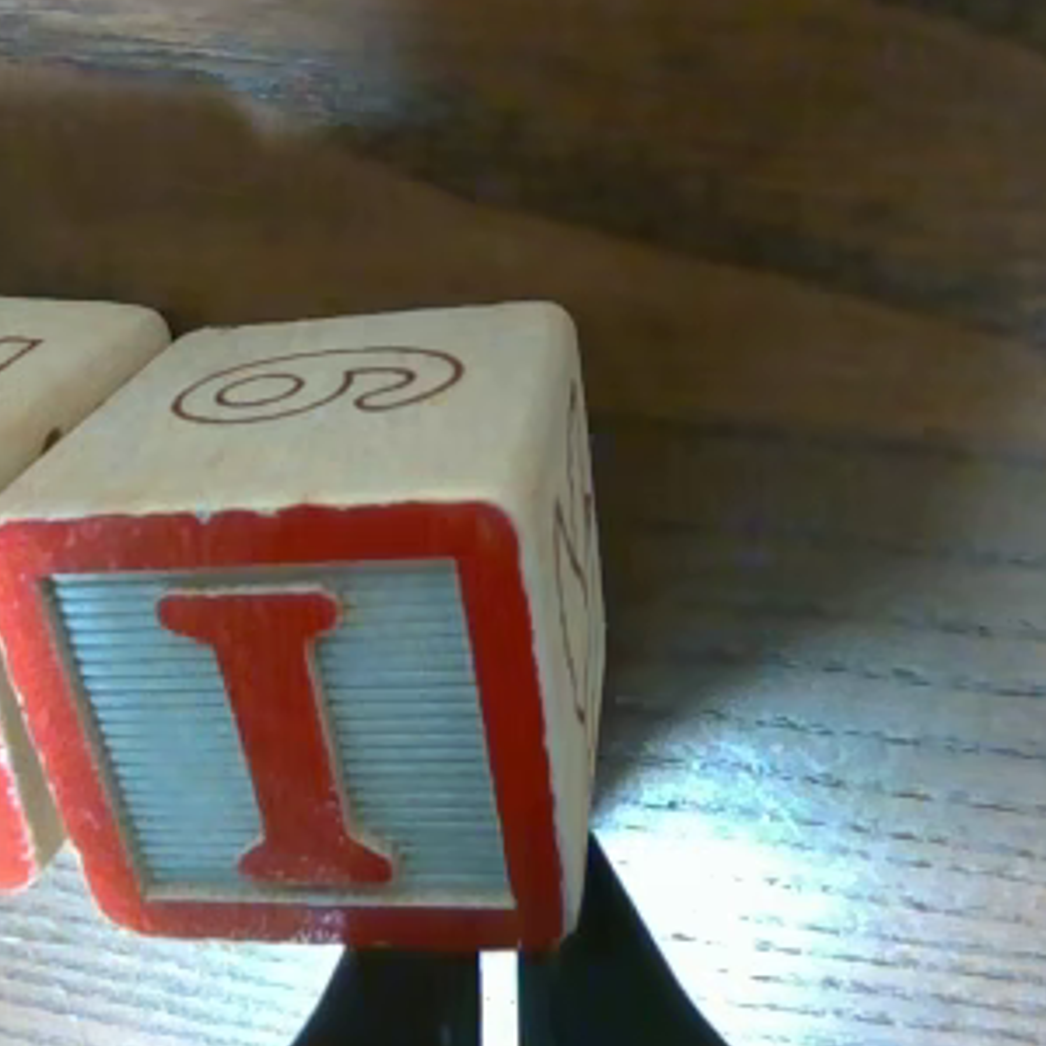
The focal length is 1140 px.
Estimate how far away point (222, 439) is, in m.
0.06
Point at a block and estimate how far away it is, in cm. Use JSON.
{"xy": [292, 561], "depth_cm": 5.6}
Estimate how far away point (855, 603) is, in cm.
8.6
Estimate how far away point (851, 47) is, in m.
0.07
